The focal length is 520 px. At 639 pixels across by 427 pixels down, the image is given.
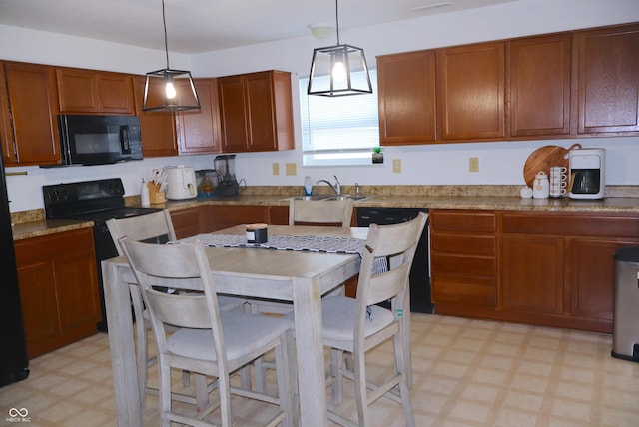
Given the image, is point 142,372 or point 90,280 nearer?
point 142,372

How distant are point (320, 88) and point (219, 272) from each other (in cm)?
309

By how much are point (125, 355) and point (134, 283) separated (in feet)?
1.20

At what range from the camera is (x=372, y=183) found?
4672 mm

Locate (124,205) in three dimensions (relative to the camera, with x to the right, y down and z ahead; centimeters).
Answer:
(-176, -7, 465)

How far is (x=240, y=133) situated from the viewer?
4941 millimetres

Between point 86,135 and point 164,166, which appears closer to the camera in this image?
point 86,135

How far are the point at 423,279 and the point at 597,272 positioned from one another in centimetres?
118

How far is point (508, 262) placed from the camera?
363 centimetres

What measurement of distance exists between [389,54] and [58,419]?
3413 millimetres

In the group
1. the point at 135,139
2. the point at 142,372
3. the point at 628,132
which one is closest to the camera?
the point at 142,372

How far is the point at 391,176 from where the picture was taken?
4.57 m

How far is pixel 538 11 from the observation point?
12.5 ft

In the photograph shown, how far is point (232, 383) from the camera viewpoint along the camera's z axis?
301 cm

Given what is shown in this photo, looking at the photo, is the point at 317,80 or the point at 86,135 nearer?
the point at 86,135

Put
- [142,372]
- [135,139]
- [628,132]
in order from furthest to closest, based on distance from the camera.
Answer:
[135,139]
[628,132]
[142,372]

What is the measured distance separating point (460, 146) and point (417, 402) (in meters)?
2.28

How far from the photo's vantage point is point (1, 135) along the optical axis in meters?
3.48

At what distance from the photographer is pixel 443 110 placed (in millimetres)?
3949

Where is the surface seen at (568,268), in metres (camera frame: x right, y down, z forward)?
(1.66, 0.37, 3.43)

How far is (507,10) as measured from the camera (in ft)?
12.8

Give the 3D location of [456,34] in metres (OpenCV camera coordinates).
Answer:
(1.10, -1.43, 4.12)

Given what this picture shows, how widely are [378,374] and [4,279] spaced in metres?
2.23
